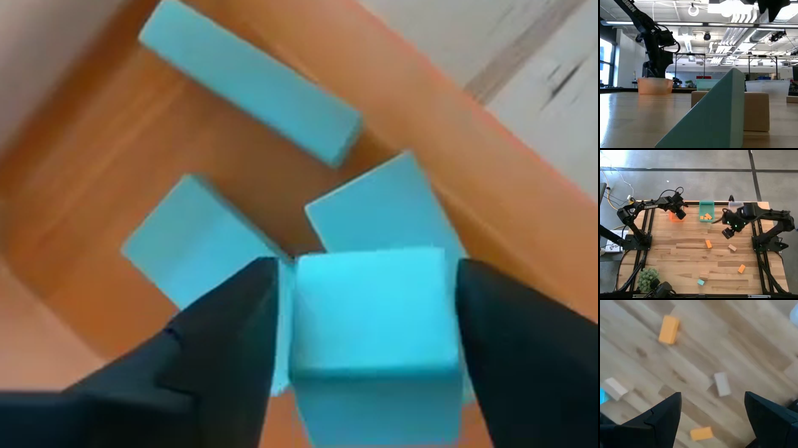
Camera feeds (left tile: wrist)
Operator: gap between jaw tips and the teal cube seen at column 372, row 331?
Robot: 0.5 in
